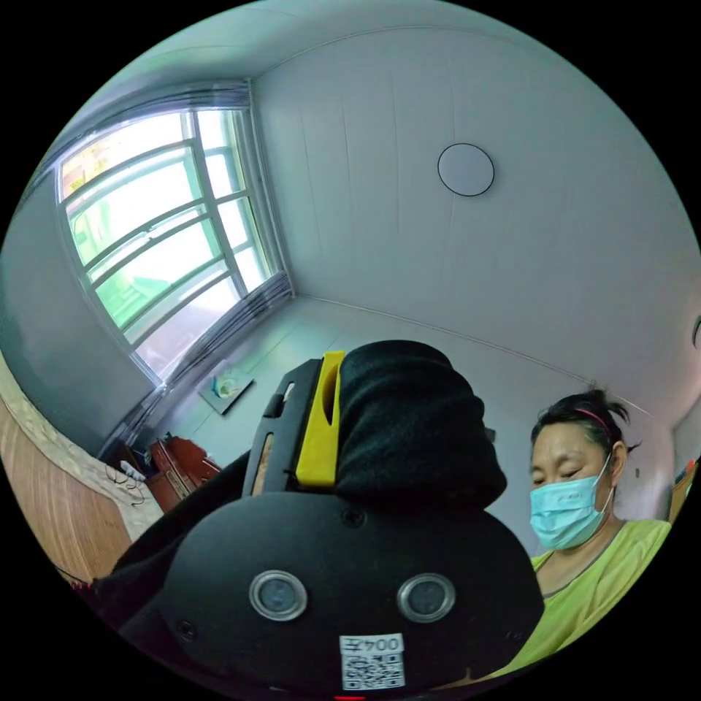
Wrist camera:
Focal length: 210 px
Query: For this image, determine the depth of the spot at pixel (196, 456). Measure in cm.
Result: 158.1 cm
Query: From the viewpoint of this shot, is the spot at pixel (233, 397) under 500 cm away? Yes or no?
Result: yes
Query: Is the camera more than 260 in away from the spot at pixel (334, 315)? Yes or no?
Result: no
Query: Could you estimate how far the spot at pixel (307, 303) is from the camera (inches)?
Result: 133.9 in
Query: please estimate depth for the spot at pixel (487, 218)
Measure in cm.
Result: 132.6 cm
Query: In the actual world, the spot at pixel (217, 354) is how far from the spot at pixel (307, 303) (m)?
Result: 1.678 m
